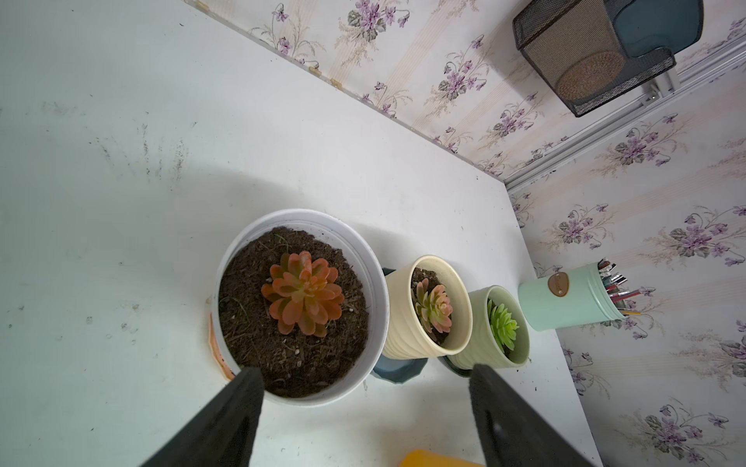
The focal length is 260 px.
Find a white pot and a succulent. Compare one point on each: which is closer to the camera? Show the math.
White pot: pixel (408, 341), depth ≈ 27.7 cm
Succulent: pixel (304, 295), depth ≈ 18.8 cm
Depths: 18.8 < 27.7
Answer: succulent
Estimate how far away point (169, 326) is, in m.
0.228
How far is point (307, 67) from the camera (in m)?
0.512
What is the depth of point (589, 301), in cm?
49.8
